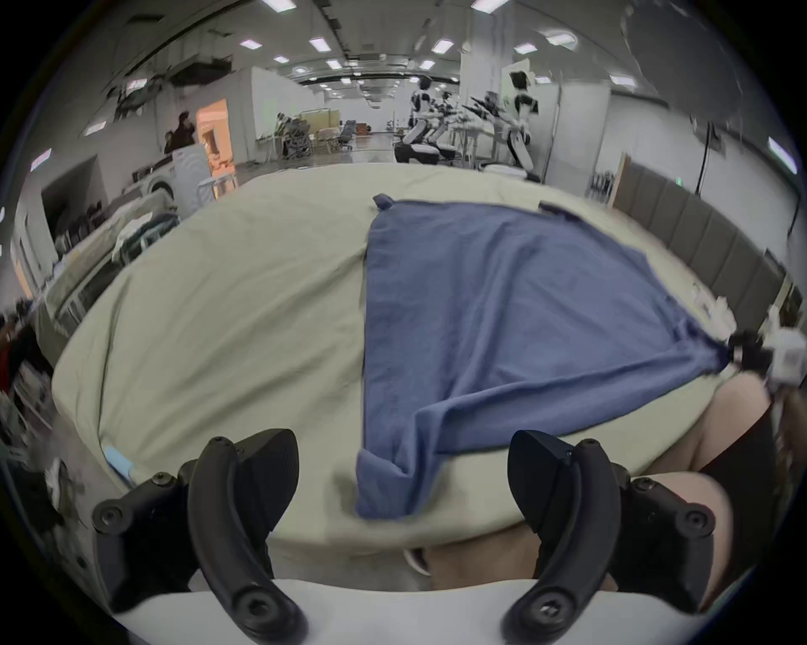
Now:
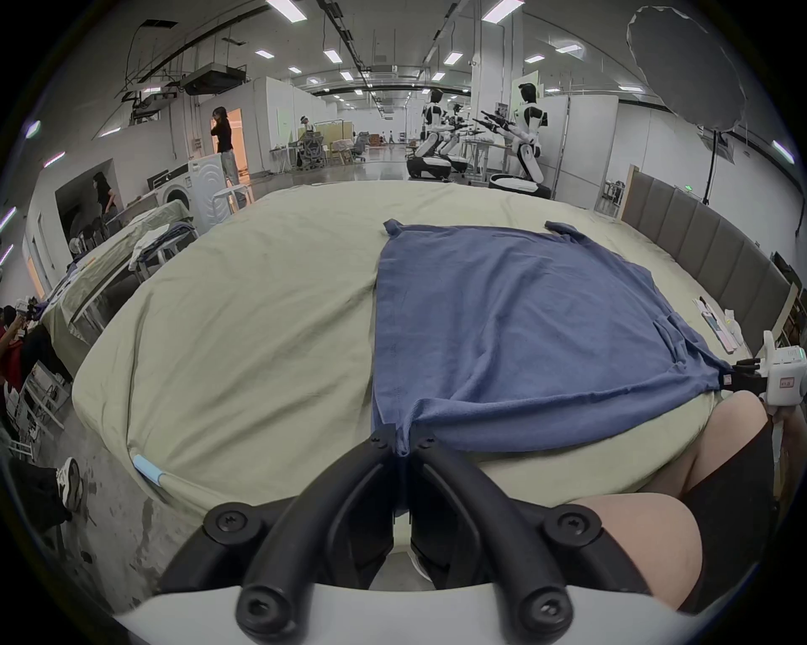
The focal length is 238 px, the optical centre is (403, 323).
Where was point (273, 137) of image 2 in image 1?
[259, 126]
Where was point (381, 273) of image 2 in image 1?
[372, 243]
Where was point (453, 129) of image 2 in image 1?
[441, 116]
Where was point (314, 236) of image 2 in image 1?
[300, 212]
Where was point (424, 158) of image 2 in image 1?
[412, 145]
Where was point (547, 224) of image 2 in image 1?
[542, 204]
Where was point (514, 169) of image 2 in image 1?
[503, 157]
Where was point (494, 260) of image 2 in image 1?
[491, 232]
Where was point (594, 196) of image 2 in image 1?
[584, 185]
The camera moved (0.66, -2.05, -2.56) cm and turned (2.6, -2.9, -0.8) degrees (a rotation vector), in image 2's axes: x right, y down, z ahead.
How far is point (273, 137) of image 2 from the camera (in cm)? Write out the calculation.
Match in image 1: (259, 126)
Lens distortion: too large to triangulate
Depth by eye ≈ 467.5 cm
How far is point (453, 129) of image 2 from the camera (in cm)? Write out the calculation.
Match in image 1: (441, 116)
Lens distortion: too large to triangulate
Depth by eye ≈ 283.1 cm
